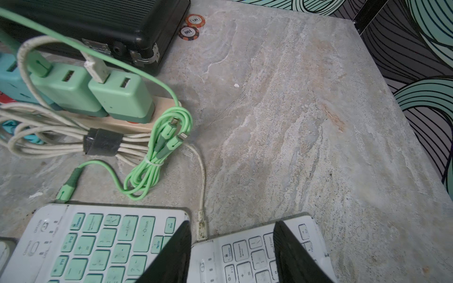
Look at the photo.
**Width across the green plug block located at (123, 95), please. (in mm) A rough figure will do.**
50

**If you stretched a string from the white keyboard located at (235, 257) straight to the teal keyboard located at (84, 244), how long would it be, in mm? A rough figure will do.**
147

